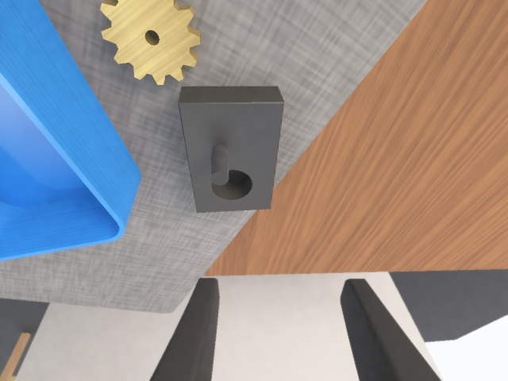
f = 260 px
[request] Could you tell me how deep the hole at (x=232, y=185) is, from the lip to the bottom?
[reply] Roughly 0.6 in
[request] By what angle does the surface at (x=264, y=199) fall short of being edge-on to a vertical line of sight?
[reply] Roughly 90 degrees
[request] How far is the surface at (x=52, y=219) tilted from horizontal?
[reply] Roughly 90 degrees
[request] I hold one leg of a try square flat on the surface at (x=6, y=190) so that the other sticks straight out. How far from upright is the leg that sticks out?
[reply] Roughly 0 degrees
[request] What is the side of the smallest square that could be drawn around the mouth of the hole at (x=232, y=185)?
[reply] Roughly 0.9 in
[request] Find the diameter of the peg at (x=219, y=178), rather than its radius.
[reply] Roughly 0.3 in
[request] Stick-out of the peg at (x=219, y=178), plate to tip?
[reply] Roughly 0.8 in
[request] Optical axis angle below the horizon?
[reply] Roughly 45 degrees
